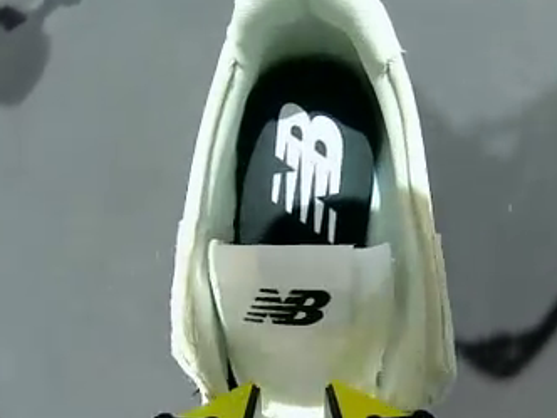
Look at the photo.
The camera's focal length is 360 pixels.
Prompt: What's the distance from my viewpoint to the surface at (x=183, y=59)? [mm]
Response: Somewhere near 214 mm.

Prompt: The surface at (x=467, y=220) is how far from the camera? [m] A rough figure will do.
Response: 0.18 m or so.

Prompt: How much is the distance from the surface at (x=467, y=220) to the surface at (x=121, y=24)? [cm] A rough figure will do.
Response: Looks like 27 cm.

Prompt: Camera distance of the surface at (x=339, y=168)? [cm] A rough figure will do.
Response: It's 15 cm away.

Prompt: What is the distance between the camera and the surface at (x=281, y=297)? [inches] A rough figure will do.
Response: The camera is 4 in from the surface at (x=281, y=297).

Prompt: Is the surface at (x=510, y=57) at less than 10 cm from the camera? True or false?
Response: false

